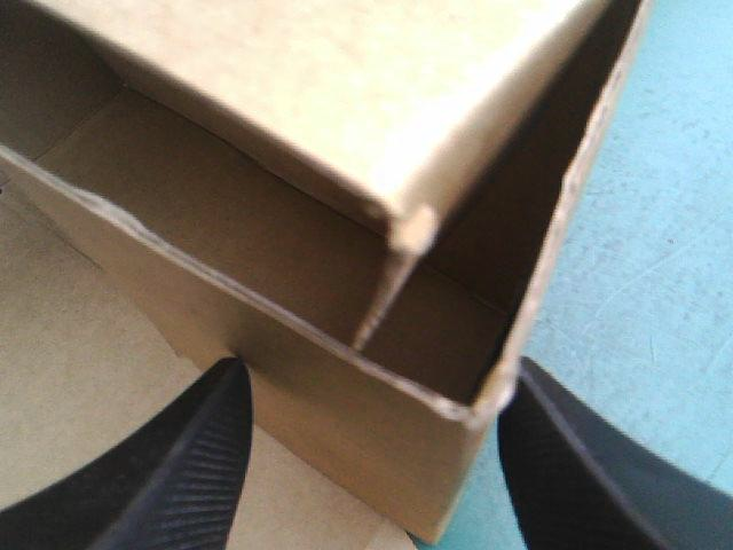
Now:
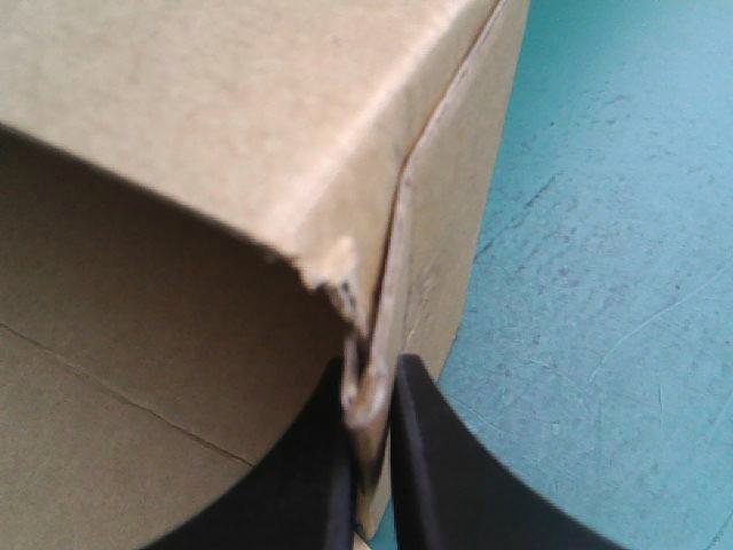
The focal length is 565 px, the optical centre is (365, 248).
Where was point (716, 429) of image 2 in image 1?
[708, 377]
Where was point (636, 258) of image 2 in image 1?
[629, 214]
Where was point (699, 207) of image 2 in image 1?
[693, 163]
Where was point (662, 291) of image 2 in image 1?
[655, 246]
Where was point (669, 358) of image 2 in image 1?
[661, 310]
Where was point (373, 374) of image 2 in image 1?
moved
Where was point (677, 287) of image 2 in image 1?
[670, 241]
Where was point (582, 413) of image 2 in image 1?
[574, 364]
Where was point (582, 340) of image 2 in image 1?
[575, 296]
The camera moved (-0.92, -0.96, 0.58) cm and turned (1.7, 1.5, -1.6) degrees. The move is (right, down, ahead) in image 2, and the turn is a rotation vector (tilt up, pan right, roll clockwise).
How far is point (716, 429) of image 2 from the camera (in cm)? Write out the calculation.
Same point in image 1: (708, 377)
Lens distortion: small
Without the rotation = (708, 377) rotated by (-1.7, -1.5, 1.6) degrees = (687, 402)
Shift in x = 687 - 716 = -29 px
Pixels from centre = 687 - 365 = 322 px
Depth = (focal length × move right - pixels from centre × move ahead) / shift = (565 × (-0.92) - 322 × 0.58) / (-29) = (-519.8 - 186.76) / (-29) = -706.56 / (-29) = 24.4 cm
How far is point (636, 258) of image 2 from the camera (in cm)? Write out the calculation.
Same point in image 1: (629, 214)
Lens distortion: small
Without the rotation = (629, 214) rotated by (-1.7, -1.5, 1.6) degrees = (612, 238)
Shift in x = 612 - 636 = -24 px
Pixels from centre = 612 - 365 = 247 px
Depth = (focal length × move right - pixels from centre × move ahead) / shift = (565 × (-0.92) - 247 × 0.58) / (-24) = (-519.8 - 143.26) / (-24) = -663.06 / (-24) = 27.6 cm
